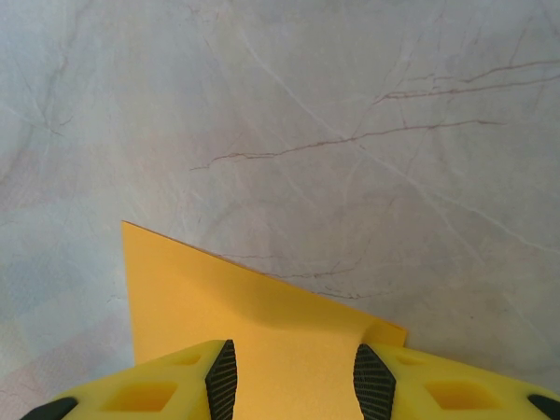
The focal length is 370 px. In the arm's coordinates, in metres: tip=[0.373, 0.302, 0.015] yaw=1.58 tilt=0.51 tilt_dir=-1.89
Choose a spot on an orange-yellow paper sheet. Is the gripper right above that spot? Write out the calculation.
Orange-yellow paper sheet: pixel (297, 339)
Spot straight below the gripper: (311, 344)
Offset right in the image ≈ -0.005 m
Offset up in the image ≈ 0.000 m
Image right, in the arm's axes = (cos(yaw), sin(yaw)) = (cos(1.58), sin(1.58)) = (-0.009, 1.000)
Image up, in the arm's axes = (-sin(yaw), cos(yaw)) = (-1.000, -0.009)
Move = offset right · image right + offset up · image up = -0.005 · (-0.009, 1.000) + 0.000 · (-1.000, -0.009) = (0.000, -0.005) m
Target = tip + move = (0.373, 0.302) + (0.000, -0.005) = (0.373, 0.297) m
Distance to move = √(0.000² + (-0.005)²) = 0.005 m
Lined up (within 0.02 m)? 0.005 < 0.02, so yes
